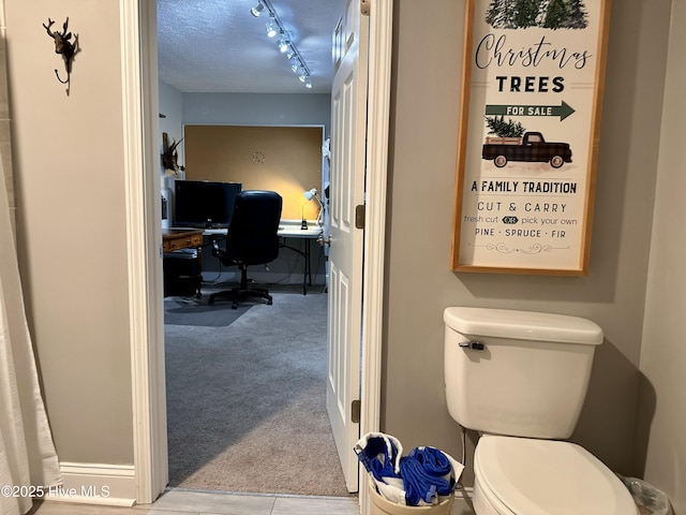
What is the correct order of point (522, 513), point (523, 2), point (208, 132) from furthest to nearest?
point (208, 132)
point (523, 2)
point (522, 513)

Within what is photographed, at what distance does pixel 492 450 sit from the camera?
4.05ft

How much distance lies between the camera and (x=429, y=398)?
1555mm

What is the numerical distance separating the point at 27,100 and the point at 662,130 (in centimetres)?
212

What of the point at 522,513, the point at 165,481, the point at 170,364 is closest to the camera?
the point at 522,513

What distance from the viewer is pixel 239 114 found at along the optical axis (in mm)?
5441

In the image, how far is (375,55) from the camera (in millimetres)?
1418

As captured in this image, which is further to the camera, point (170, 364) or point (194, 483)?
point (170, 364)

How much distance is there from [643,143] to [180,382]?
8.39ft

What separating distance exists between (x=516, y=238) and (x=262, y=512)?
4.26 ft

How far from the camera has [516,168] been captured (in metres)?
1.42

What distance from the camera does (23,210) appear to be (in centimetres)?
158

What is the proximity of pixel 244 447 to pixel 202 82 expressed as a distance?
4.25 meters

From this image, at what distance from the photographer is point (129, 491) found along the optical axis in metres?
1.63

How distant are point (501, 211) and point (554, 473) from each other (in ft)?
2.52

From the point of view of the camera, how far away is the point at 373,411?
155cm

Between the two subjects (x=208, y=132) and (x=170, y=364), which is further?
(x=208, y=132)

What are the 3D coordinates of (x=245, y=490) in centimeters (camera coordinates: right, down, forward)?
(-37, 89, 169)

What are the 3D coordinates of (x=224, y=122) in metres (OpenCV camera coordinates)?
(-1.46, -1.66, 5.47)

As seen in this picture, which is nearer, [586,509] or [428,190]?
[586,509]

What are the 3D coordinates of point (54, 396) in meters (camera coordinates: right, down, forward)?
(-1.07, 0.52, 1.64)

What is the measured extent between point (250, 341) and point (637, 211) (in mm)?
2726

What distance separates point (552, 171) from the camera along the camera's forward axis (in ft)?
4.63
